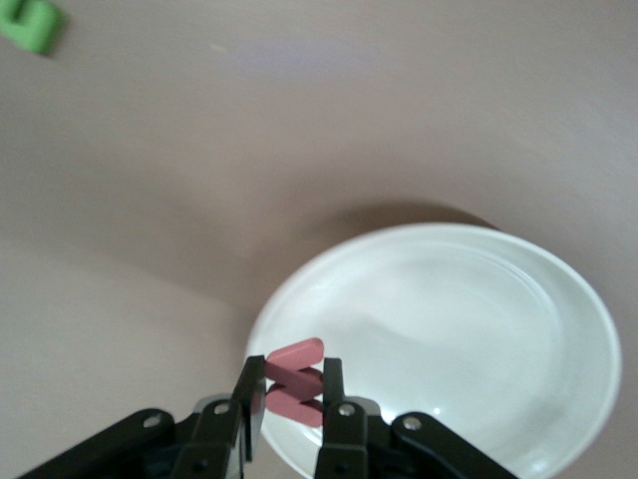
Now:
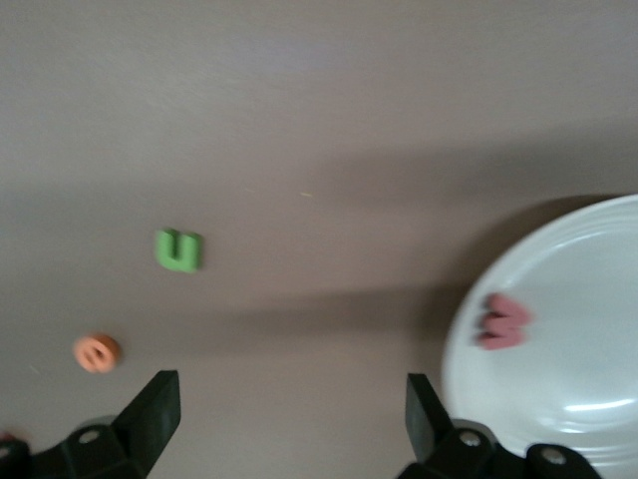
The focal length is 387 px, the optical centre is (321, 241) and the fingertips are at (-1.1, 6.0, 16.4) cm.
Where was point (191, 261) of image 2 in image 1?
[36, 38]
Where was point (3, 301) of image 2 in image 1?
out of view
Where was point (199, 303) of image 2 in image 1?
[26, 97]
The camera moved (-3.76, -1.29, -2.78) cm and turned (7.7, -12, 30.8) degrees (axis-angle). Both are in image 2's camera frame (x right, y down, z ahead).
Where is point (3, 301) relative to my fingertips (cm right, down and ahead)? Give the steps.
Match in image 1: out of view, so can't triangulate
Depth by eye: about 26.5 cm
Right of the camera: about -22.1 cm
Down from the camera: about 4.2 cm
From the fingertips = (right, down, depth) - fingertips = (-22.1, 4.2, 26.5) - (-1.1, 6.0, 16.4) = (-21.0, -1.8, 10.1) cm
Between the fingers? no
